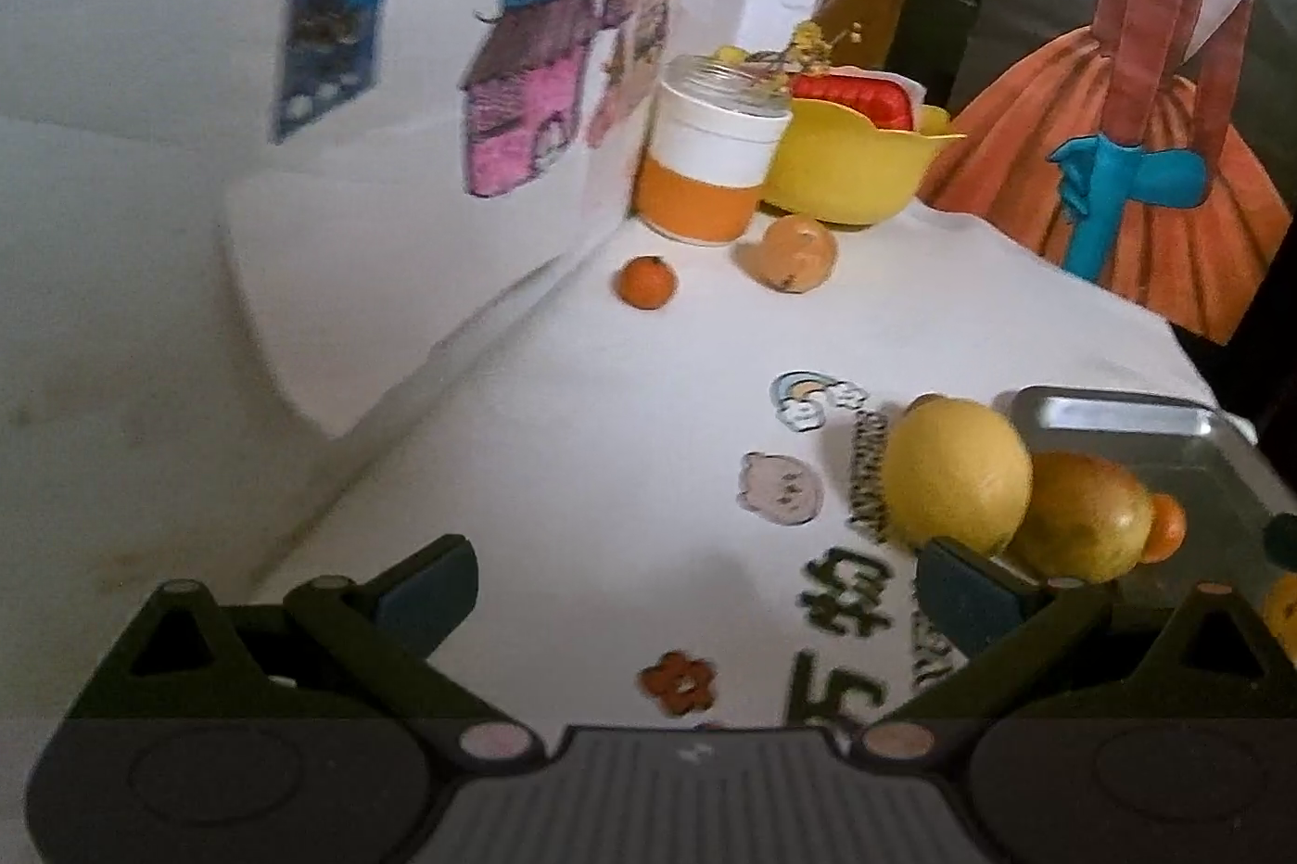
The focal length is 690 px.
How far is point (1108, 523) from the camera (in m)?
0.21
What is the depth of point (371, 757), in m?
0.05
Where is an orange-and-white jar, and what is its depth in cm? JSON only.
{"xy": [710, 162], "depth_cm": 39.3}
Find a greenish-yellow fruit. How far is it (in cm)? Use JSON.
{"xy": [1089, 521], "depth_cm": 21.6}
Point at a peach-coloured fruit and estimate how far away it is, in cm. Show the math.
Pixel: (793, 252)
Endpoints: (775, 288), (818, 221)
Size in pixels = sqrt((818 - 775)**2 + (288 - 221)**2) = 80 px
Real size ~ 4.8 cm
Depth = focal length * real size / size in pixels = 690 * 4.8 / 80 = 41.4 cm
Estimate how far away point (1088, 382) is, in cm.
41.0
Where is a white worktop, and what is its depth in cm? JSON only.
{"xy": [597, 400], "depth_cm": 27.4}
